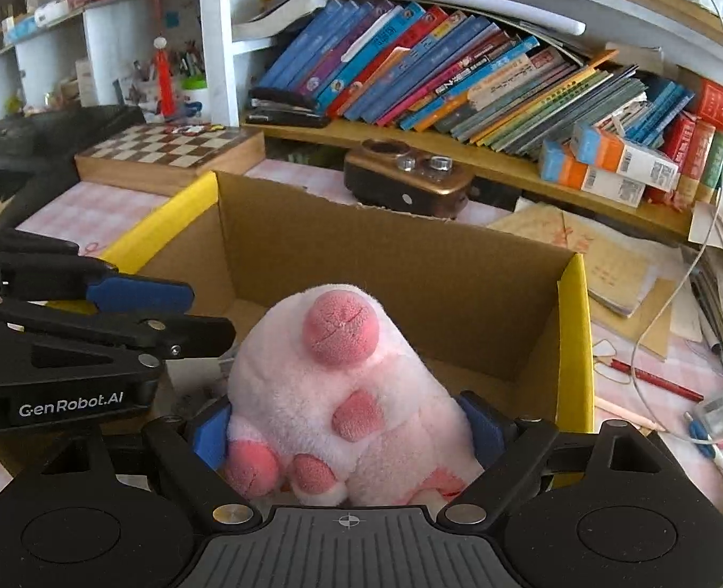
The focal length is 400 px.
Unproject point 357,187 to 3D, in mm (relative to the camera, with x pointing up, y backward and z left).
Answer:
(118, -430, 4)

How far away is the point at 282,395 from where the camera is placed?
0.331ft

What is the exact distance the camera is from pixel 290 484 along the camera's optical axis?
98 mm

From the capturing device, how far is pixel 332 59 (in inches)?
19.70

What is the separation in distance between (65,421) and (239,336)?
21.6 cm

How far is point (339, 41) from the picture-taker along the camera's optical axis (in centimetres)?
48.2

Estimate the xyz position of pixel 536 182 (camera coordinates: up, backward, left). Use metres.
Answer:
(0.139, -0.448, -0.219)

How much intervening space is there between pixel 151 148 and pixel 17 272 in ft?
1.44

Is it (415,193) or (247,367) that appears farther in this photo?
(415,193)

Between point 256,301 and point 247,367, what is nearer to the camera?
point 247,367

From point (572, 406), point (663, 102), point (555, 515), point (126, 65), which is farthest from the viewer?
point (126, 65)

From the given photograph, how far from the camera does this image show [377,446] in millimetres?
97

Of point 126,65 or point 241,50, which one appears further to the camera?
point 126,65

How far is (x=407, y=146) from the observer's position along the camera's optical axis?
1.419ft

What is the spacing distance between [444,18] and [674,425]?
1.700 ft

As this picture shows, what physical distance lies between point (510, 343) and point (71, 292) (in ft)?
0.80

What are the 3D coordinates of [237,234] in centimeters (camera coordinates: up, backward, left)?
(4.2, -26.9, 8.8)

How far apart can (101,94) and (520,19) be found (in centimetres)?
82.2

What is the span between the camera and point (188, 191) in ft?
0.73

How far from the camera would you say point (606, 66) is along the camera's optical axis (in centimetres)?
38.5

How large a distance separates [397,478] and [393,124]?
0.53 m

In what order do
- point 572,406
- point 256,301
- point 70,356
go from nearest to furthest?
point 70,356
point 572,406
point 256,301

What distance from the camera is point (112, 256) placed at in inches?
6.98
